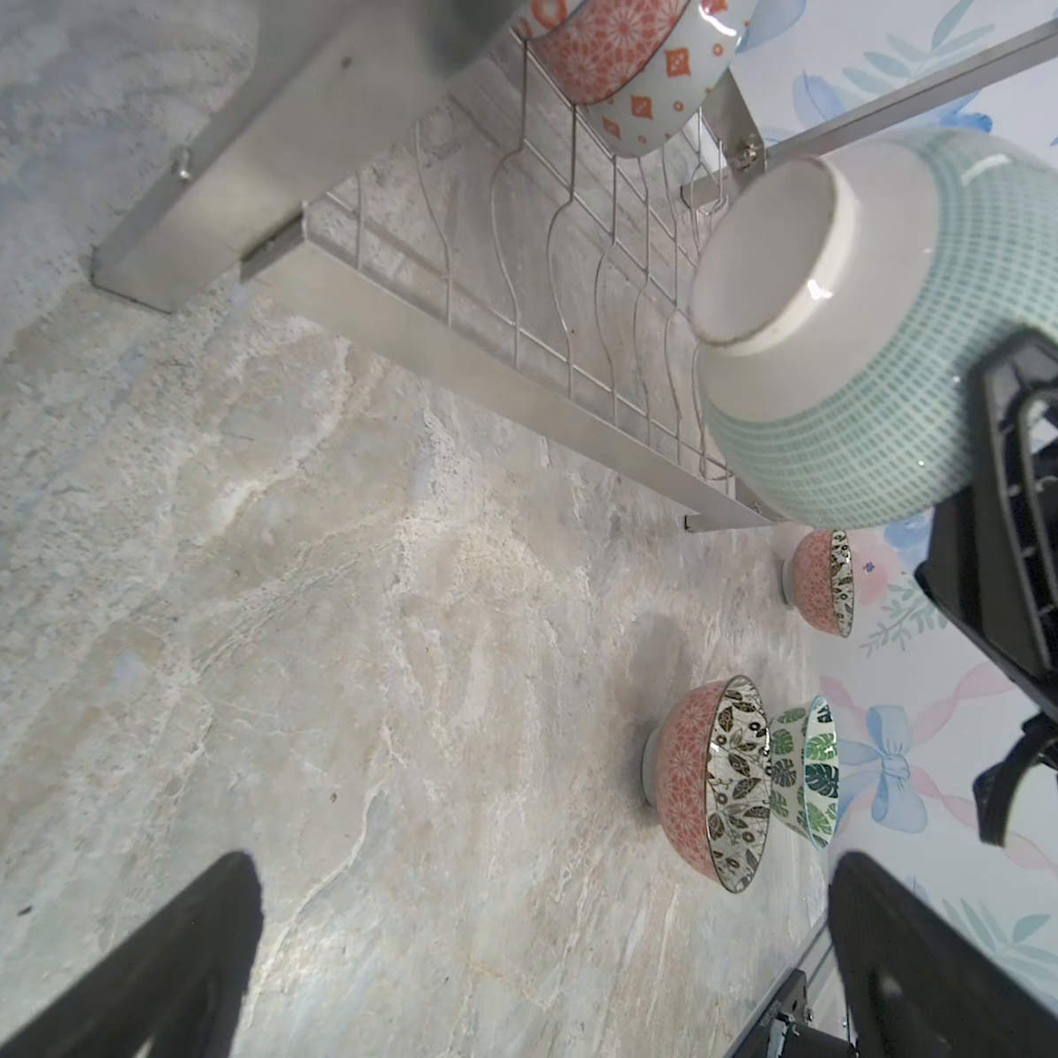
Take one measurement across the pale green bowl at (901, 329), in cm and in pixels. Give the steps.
Physical size ≈ 8.2 cm
Edges: (747, 189), (962, 383)
Size in pixels = √((962 - 747)² + (383 - 189)²) = 290 px
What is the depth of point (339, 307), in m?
0.159
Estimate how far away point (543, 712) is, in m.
0.303
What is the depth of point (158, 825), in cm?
16.4
